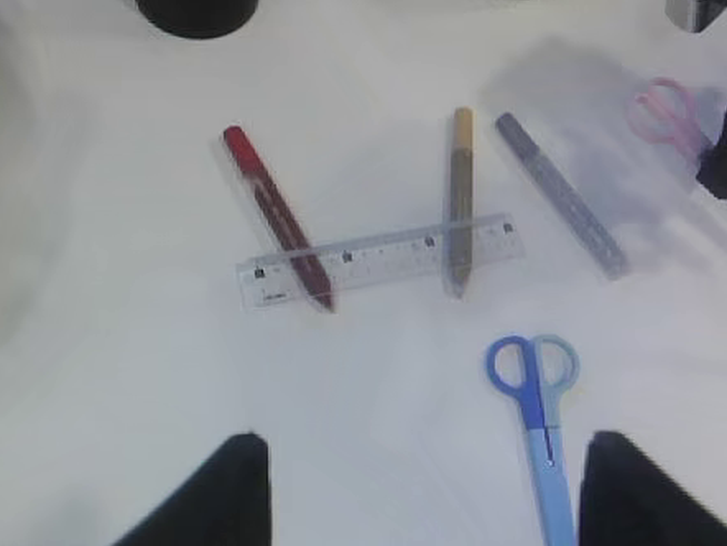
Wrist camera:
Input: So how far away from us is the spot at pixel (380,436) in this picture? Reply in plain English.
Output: Seen from the camera, the spot at pixel (380,436) lies at a depth of 43.2 centimeters.
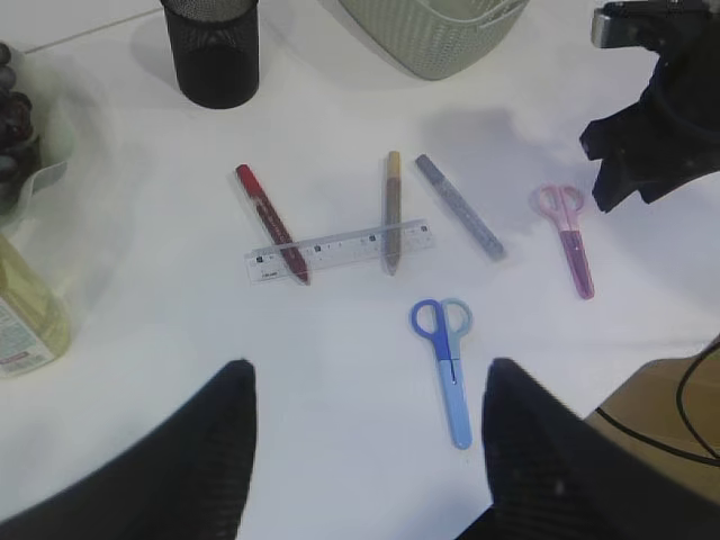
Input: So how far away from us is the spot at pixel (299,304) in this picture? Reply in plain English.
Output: Seen from the camera, the spot at pixel (299,304) lies at a depth of 46.3 centimeters.
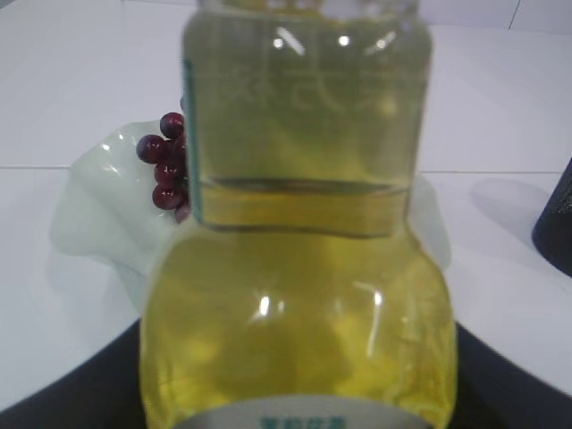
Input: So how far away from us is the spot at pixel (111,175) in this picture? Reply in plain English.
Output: Seen from the camera, the spot at pixel (111,175) lies at a depth of 27.8 centimeters.
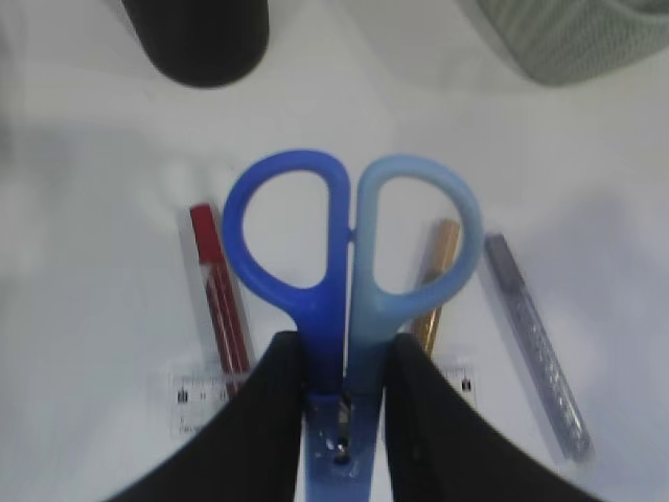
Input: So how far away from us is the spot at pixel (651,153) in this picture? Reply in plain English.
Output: Seen from the camera, the spot at pixel (651,153) lies at a depth of 33.8 centimeters.
